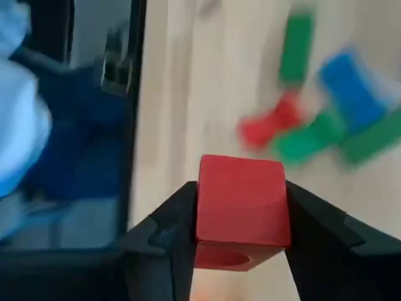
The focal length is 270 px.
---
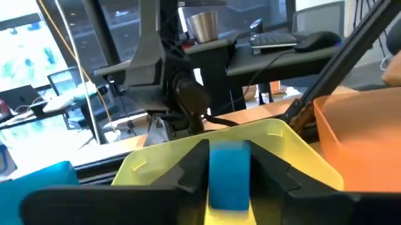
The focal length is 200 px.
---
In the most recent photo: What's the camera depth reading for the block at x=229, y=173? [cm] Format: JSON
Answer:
{"value_cm": 7.8}
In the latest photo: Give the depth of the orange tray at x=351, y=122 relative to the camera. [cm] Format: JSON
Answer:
{"value_cm": 26.5}
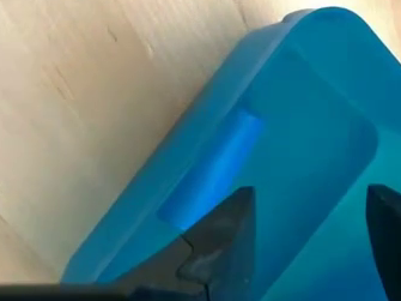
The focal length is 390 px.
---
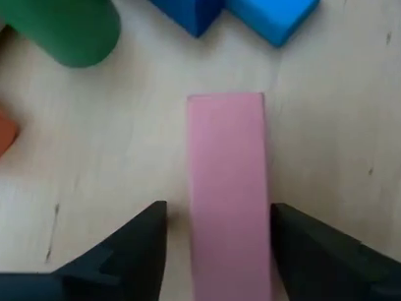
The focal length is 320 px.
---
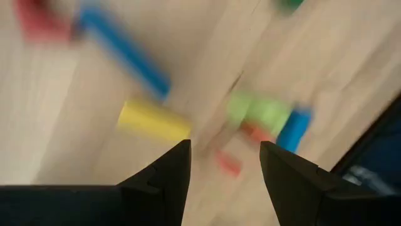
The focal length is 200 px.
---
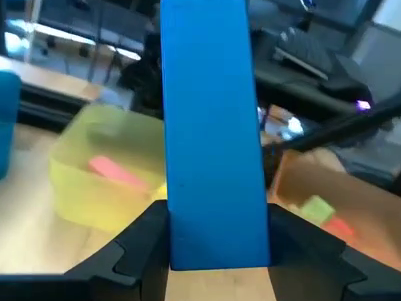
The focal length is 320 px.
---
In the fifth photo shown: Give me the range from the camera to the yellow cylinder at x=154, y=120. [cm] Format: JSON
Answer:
{"value_cm": 20.3}
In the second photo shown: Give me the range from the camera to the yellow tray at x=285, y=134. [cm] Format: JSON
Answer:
{"value_cm": 21.7}
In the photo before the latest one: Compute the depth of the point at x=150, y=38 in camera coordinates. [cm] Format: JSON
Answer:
{"value_cm": 18.6}
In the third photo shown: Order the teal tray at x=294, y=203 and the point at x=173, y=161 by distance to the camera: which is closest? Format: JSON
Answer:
{"value": "point at x=173, y=161"}
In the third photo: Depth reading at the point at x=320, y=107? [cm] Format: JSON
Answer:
{"value_cm": 20.7}
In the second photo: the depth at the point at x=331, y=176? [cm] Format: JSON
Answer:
{"value_cm": 14.3}
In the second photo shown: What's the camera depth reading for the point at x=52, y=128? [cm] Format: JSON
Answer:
{"value_cm": 264.3}
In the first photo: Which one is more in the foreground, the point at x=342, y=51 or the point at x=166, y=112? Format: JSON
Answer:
{"value": "point at x=342, y=51"}
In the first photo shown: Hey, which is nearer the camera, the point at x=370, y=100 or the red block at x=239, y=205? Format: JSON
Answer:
{"value": "red block at x=239, y=205"}
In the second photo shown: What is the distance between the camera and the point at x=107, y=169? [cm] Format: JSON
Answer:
{"value_cm": 32.4}
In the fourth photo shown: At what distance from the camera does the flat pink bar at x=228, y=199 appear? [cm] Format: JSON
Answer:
{"value_cm": 9.7}
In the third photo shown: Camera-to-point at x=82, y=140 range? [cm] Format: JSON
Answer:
{"value_cm": 19.0}
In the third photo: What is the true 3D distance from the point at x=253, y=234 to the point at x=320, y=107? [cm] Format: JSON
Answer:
{"value_cm": 12.9}
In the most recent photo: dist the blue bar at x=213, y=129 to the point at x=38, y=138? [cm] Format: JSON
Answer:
{"value_cm": 34.3}
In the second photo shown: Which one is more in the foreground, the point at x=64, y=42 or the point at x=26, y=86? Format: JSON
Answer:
{"value": "point at x=26, y=86"}
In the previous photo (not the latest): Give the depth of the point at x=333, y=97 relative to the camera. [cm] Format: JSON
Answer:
{"value_cm": 24.7}
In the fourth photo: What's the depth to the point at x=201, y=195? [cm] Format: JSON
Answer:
{"value_cm": 9.8}
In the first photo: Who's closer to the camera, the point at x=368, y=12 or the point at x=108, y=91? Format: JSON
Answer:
{"value": "point at x=368, y=12"}
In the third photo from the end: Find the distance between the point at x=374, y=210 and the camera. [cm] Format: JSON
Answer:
{"value_cm": 10.9}
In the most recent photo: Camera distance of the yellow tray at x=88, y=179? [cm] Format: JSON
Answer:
{"value_cm": 26.3}
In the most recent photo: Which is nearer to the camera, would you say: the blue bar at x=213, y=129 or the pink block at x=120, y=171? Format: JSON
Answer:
{"value": "blue bar"}
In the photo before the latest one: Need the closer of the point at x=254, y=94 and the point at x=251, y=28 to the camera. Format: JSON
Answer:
{"value": "point at x=251, y=28"}
